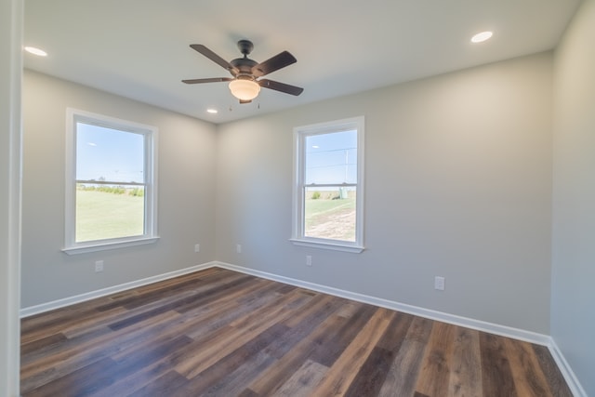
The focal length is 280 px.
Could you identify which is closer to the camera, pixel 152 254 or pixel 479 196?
pixel 479 196

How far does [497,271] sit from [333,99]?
2.61m

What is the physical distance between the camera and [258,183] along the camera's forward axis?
4289mm

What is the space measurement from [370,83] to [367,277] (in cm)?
224

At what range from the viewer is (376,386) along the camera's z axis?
6.27 ft

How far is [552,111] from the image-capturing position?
2389 mm

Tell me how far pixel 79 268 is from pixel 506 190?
4.60 metres

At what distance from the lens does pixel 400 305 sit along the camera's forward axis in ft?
10.1

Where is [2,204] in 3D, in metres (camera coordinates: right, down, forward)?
(-0.37, 0.01, 0.35)

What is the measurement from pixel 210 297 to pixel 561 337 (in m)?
3.35

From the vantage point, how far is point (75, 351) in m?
2.24

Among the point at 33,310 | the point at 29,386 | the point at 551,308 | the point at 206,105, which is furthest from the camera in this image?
the point at 206,105

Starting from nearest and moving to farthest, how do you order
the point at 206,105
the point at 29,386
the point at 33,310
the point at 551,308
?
the point at 29,386, the point at 551,308, the point at 33,310, the point at 206,105

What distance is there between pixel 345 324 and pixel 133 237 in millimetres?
2982

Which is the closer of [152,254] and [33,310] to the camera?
[33,310]

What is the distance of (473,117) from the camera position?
2.69 metres

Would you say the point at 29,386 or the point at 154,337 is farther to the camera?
the point at 154,337

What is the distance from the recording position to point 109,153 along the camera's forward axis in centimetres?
357

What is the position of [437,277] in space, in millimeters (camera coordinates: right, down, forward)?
(1456, 822, 2885)

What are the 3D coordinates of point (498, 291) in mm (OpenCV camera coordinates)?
(1880, 868, 2590)

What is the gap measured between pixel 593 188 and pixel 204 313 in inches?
131

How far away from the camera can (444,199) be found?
284 centimetres

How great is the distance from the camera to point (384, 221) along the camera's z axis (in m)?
3.20
